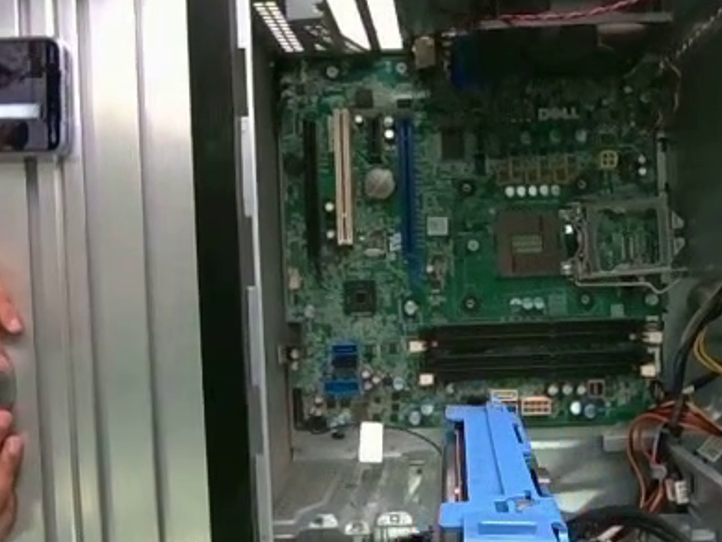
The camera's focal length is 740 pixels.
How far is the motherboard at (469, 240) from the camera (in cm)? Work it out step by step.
Physical size ≈ 24.6 cm
Edges: (285, 244), (673, 236)
Size in pixels = √((673 - 285)² + (244 - 236)²) = 388 px
Distance from the camera = focal length × physical size / size in pixels = 740 × 24.6 / 388 = 46.9 cm
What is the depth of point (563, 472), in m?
0.494
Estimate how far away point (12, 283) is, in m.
0.500
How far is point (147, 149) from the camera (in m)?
0.497
